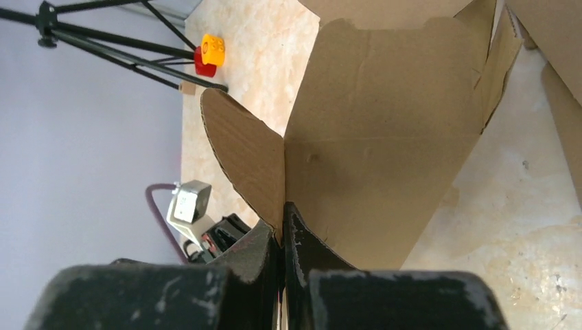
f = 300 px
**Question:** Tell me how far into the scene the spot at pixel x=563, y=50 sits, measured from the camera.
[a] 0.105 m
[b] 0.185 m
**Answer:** [b]

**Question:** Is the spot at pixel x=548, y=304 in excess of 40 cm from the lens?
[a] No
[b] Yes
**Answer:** [a]

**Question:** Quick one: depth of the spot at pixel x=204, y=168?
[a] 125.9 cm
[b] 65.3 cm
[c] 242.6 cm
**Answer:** [b]

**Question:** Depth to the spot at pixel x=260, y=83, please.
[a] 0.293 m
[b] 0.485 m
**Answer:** [b]

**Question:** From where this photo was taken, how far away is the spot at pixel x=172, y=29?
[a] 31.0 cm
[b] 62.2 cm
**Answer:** [b]

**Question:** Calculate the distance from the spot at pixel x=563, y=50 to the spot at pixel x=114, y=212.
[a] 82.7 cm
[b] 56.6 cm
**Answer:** [a]

